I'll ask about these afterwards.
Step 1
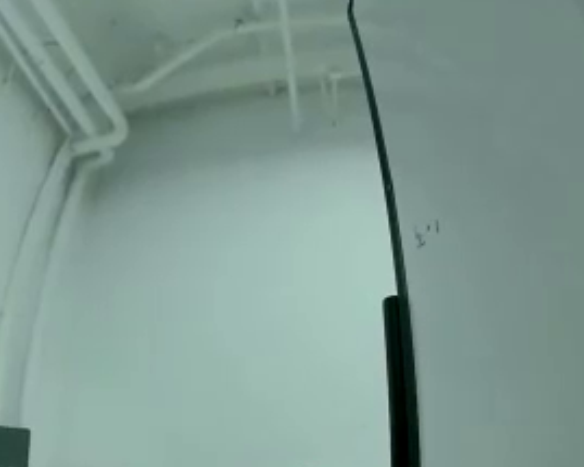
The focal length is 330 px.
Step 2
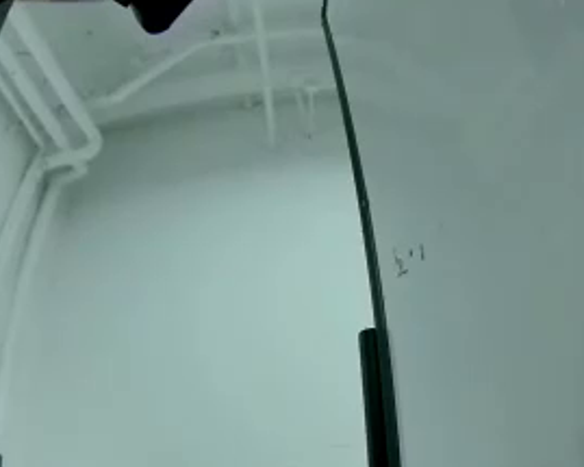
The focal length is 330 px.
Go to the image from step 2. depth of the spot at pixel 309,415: 4 ft.
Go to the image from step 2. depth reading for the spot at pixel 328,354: 5 ft.
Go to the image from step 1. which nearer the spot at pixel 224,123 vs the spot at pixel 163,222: The spot at pixel 163,222.
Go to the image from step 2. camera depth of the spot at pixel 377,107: 1 ft.
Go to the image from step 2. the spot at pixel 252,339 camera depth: 5 ft.
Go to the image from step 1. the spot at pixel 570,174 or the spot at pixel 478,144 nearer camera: The spot at pixel 570,174.
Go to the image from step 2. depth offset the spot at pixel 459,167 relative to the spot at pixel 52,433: -4 ft.
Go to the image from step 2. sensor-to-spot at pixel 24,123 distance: 6 ft.
